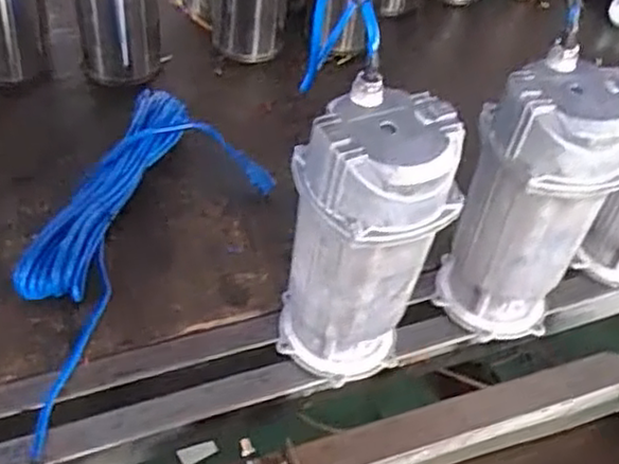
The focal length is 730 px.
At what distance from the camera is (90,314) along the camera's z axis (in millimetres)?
795

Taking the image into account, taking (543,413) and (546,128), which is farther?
(543,413)

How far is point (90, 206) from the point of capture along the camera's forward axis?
85.0 centimetres

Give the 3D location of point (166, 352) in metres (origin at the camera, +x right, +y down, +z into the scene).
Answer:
(-0.154, 0.130, 0.777)

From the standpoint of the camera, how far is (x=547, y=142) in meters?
0.661

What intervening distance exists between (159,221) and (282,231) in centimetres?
15.9

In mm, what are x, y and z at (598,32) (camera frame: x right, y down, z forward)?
(532, -369, 1372)

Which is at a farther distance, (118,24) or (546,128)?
(118,24)

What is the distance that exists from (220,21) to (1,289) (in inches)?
22.83

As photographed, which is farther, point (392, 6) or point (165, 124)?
point (392, 6)

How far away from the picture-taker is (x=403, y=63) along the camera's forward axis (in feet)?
4.226

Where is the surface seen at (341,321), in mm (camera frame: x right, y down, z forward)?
(31, 86, 701)

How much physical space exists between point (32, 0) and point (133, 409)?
0.642 meters

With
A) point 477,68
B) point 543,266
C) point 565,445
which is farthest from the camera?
point 477,68

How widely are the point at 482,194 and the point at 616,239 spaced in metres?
0.228

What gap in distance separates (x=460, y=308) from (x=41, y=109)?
0.662m

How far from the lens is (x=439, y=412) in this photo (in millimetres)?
767

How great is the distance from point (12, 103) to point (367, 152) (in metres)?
0.689

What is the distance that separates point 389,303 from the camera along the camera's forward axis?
0.690m

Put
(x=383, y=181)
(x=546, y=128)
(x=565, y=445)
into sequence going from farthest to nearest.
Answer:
(x=565, y=445) → (x=546, y=128) → (x=383, y=181)

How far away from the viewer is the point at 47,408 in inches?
28.18

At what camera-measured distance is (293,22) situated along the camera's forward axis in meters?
1.156

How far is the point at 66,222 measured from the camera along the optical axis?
82.9 centimetres
